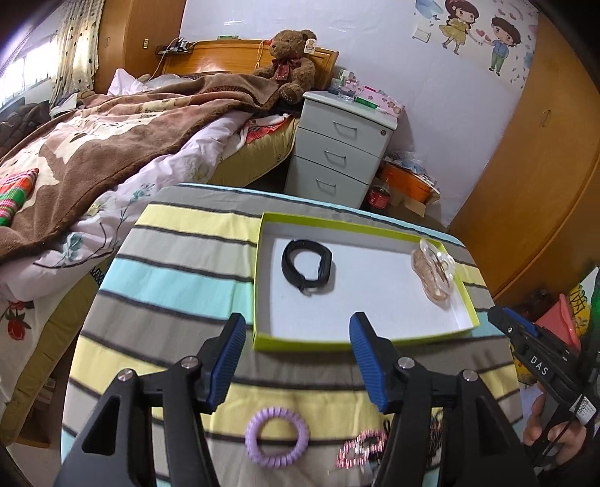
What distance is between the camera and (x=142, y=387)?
6.0 cm

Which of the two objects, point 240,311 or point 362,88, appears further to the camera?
point 362,88

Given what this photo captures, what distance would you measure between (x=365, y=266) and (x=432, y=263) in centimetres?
9.5

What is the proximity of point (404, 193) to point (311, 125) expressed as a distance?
1.982ft

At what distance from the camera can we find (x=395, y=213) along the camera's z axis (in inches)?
46.05

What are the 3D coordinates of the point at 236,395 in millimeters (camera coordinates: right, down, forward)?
(-49, 111, 158)

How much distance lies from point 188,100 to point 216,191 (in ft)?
2.496

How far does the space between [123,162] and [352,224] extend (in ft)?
1.741

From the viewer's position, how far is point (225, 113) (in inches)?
25.18

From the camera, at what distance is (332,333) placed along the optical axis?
0.213 metres

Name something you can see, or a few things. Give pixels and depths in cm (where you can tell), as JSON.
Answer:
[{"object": "purple spiral hair tie", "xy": [277, 438]}, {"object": "table", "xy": [180, 262], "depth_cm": 22.9}, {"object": "brown blanket", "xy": [93, 150]}, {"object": "black wristband", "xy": [307, 266], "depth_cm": 26.1}]

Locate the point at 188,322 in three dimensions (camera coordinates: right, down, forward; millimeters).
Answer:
(-99, 59, 189)

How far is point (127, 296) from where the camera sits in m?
0.186

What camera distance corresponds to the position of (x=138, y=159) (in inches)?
16.89

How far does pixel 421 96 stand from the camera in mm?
909

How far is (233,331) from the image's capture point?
0.322 feet

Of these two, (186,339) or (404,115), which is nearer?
(186,339)
